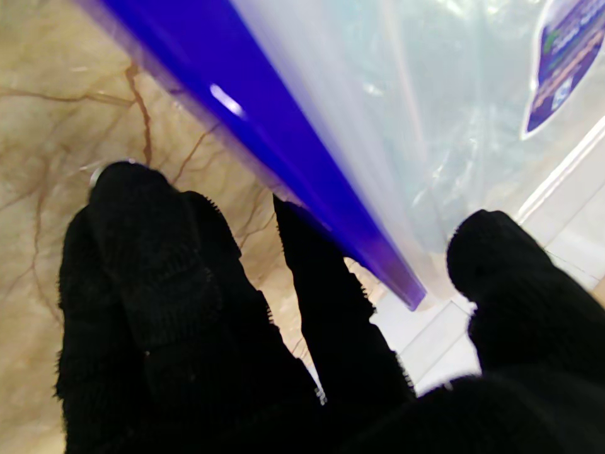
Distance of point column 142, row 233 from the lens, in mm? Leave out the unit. 65
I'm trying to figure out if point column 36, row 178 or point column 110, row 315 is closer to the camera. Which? point column 110, row 315
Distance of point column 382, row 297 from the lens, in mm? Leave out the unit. 348
